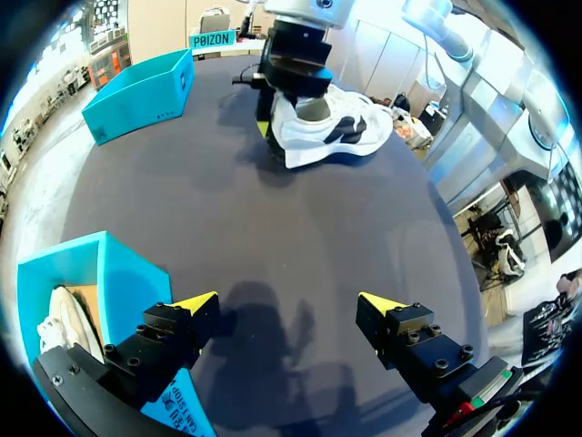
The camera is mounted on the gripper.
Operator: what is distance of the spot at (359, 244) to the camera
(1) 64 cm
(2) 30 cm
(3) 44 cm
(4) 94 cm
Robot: 2
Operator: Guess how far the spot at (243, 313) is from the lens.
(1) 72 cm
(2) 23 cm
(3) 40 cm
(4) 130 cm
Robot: 2
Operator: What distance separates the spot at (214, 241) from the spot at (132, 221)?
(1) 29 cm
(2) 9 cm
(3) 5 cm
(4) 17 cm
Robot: 4
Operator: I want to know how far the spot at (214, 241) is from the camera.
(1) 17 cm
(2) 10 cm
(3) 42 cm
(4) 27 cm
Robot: 4
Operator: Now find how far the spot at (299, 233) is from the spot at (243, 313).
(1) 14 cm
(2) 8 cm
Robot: 1
